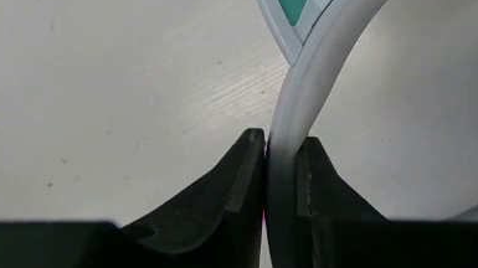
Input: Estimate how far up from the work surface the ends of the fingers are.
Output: 20.0 centimeters
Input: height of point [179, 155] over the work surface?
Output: 0.0 centimeters
